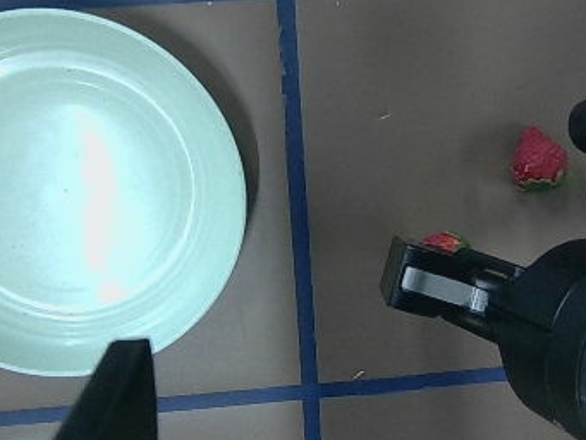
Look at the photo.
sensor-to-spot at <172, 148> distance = 441 millimetres
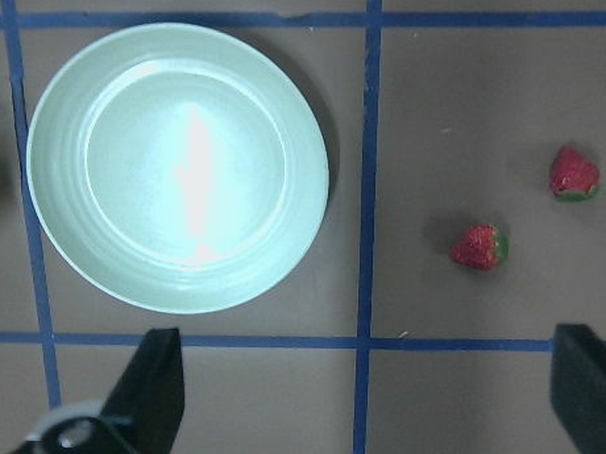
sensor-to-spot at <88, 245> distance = 437 millimetres
